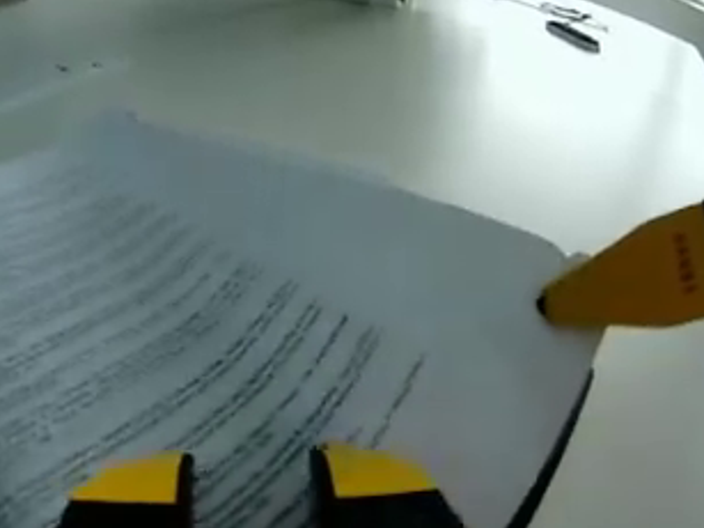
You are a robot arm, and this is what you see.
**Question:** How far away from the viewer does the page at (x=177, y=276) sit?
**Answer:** 7.2 in.

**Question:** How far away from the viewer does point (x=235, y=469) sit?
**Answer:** 4.9 in.

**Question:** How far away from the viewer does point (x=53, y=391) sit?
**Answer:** 5.2 in.

